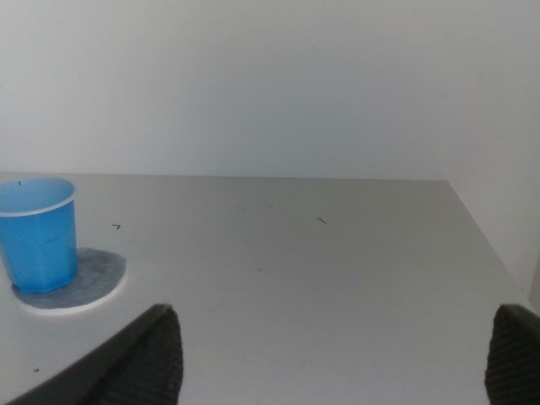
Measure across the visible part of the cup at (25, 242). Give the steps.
Physical size ~ 9.1 cm
Opposite edges: (25, 179), (25, 291)
Apparent size = 291 - 179 = 112 px
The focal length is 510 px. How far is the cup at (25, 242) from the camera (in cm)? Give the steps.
Depth = focal length * physical size / apparent size = 510 * 9.1 / 112 = 41.4 cm
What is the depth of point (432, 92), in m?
0.622
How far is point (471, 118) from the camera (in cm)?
63.7
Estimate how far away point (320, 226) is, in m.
0.543
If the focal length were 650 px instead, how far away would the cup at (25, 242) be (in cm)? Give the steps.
Depth = focal length * physical size / apparent size = 650 * 9.1 / 112 = 52.8 cm
